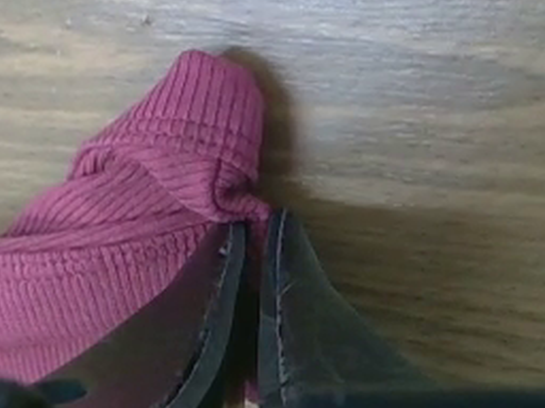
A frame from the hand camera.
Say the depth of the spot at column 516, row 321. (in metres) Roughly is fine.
0.14 metres.
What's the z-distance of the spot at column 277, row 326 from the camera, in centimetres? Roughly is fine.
9 centimetres.
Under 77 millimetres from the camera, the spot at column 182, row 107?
No.
